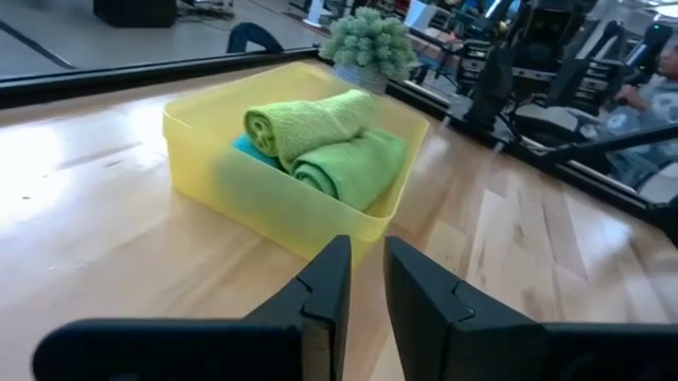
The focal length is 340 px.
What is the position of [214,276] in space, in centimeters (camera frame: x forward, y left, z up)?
(21.4, 8.0, -5.2)

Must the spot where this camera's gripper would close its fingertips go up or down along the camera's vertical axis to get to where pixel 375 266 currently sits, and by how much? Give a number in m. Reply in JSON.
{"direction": "down", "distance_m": 0.038}

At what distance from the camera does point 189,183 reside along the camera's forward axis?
257 millimetres

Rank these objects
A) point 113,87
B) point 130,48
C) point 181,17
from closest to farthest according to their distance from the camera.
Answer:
point 113,87, point 130,48, point 181,17

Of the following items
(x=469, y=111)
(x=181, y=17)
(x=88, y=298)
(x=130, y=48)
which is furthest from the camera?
(x=181, y=17)

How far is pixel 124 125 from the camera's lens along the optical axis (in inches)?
12.02

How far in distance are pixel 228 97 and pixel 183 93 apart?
0.122 meters

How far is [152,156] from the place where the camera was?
285 millimetres

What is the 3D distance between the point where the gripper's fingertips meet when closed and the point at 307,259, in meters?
0.149

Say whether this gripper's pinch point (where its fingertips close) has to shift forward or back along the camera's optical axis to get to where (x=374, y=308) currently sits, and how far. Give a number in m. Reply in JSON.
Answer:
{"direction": "forward", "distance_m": 0.127}

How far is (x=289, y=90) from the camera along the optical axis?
40.6 centimetres

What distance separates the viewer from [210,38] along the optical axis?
9.785 feet

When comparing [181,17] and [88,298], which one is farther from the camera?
[181,17]

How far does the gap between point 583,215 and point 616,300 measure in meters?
0.196

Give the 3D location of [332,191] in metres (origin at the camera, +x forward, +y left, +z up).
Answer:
(0.259, 0.007, 0.002)

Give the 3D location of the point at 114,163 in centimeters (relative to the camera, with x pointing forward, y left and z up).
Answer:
(26.3, 17.6, 2.3)

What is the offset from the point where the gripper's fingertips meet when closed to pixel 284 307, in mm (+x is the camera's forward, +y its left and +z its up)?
(-47, 21, -2)

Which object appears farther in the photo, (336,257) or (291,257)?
(291,257)

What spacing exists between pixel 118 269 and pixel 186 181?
82 mm

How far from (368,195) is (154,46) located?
282.2cm

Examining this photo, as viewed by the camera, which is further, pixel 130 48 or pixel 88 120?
pixel 130 48

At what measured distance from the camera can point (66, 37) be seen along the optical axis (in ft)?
7.056

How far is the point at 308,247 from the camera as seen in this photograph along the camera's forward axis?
247 millimetres

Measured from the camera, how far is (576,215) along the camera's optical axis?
0.503 metres

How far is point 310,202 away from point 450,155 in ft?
1.166

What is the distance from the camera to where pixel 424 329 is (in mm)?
71

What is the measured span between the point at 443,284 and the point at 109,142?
305 millimetres
